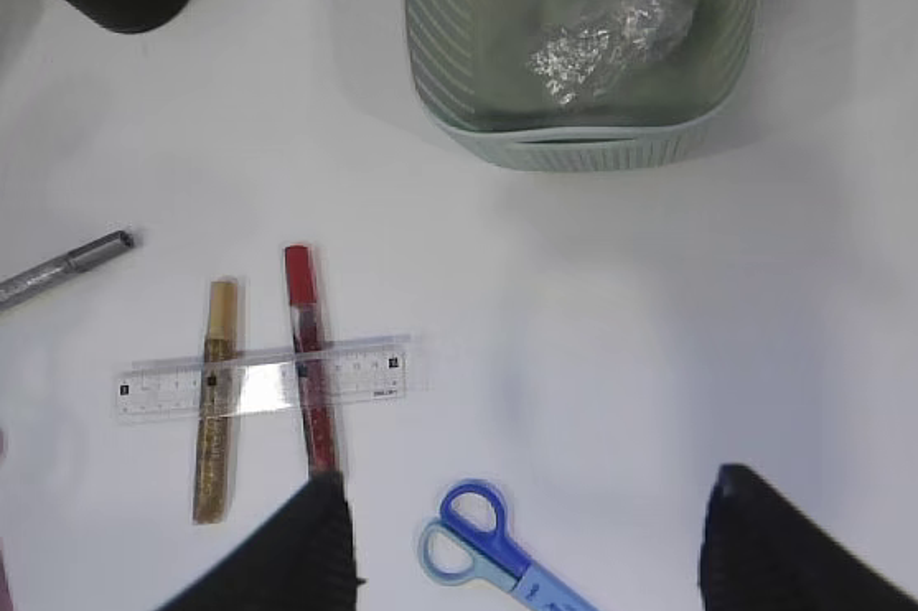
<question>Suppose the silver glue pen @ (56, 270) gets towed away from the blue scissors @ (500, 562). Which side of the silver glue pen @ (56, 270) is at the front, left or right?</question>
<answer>left</answer>
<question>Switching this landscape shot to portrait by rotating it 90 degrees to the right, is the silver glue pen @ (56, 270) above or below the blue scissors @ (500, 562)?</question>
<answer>above</answer>
